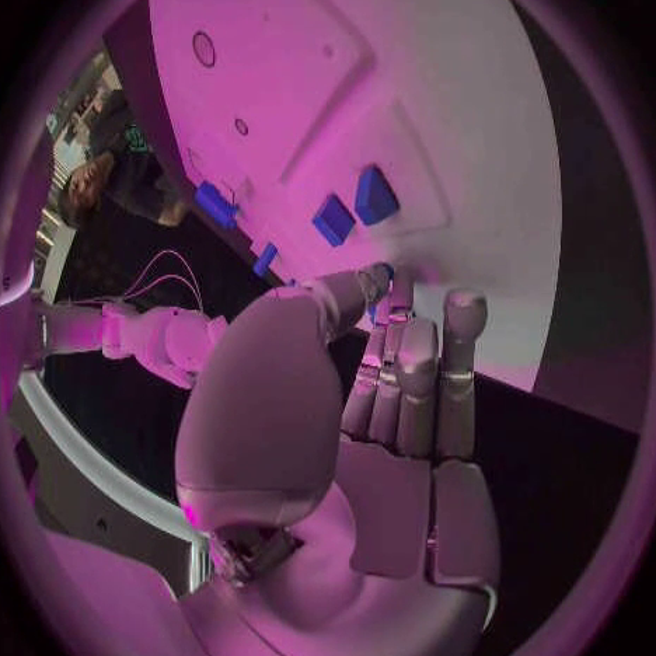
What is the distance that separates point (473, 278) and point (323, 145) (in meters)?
0.102

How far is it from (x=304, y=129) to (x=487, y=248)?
0.334 ft

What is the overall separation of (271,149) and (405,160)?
0.278ft

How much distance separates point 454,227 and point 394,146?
43mm

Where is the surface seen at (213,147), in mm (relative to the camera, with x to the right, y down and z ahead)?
(-107, -136, 128)

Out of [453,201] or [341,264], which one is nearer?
[453,201]

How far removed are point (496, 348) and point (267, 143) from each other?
208 millimetres

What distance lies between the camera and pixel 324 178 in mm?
99

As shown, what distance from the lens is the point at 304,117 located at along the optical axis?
6.8 centimetres

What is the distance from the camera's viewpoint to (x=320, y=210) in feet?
0.342

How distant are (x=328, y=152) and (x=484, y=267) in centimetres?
9.6

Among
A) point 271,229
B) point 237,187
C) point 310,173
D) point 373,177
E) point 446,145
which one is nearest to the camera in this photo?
point 446,145

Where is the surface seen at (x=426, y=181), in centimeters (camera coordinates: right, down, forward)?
(4.2, -5.0, 6.4)

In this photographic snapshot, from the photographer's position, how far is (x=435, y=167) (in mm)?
61

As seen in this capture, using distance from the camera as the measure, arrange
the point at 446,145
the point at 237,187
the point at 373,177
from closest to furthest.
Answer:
the point at 446,145, the point at 373,177, the point at 237,187

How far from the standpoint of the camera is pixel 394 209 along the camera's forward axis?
0.265 feet

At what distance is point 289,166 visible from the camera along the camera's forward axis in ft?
0.342

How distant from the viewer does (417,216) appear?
0.080m

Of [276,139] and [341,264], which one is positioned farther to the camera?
[341,264]

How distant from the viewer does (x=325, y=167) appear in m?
0.092

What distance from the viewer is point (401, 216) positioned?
0.086 metres

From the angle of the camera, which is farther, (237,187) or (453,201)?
(237,187)

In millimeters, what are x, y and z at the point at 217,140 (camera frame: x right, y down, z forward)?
(-97, -133, 119)
